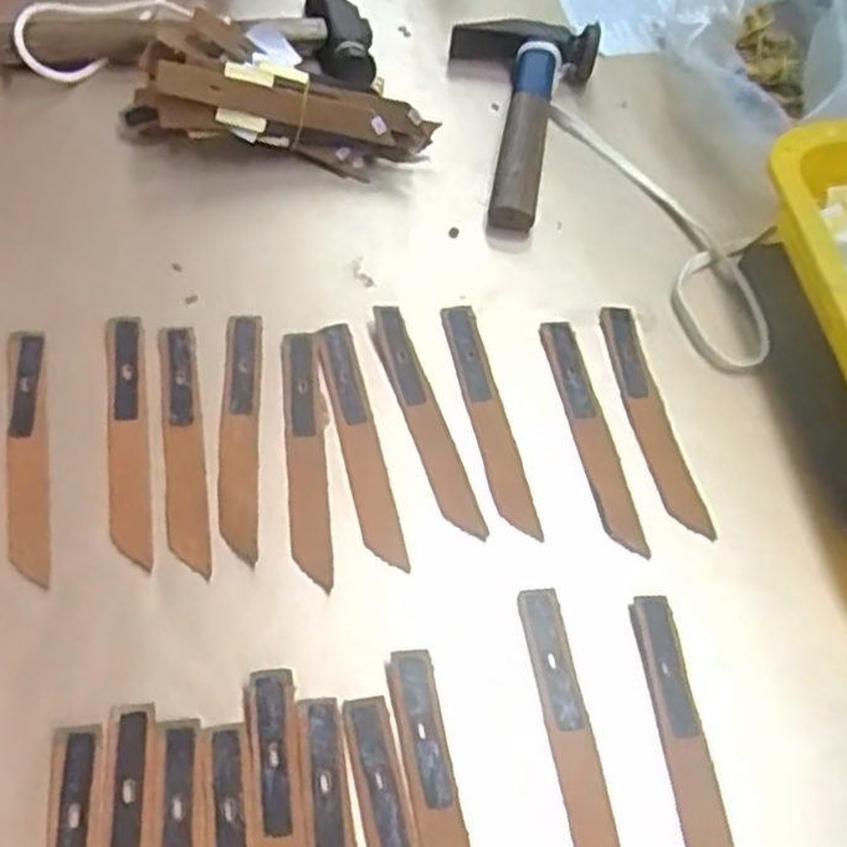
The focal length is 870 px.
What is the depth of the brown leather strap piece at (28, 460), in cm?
37.8
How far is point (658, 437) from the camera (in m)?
0.407
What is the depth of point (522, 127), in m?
0.478
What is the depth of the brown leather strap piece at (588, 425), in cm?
40.2
